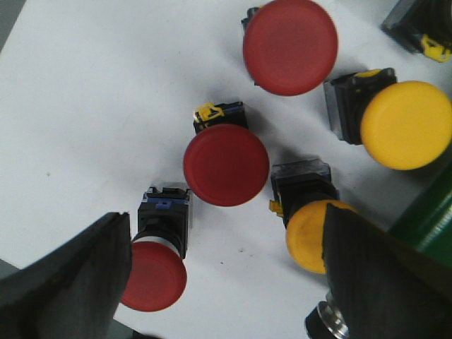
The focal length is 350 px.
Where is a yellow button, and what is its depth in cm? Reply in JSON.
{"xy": [407, 119], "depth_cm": 14.7}
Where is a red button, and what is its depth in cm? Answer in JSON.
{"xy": [291, 35], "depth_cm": 13.9}
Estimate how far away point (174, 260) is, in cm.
16.7
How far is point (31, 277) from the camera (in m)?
0.074
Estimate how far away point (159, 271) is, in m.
0.167
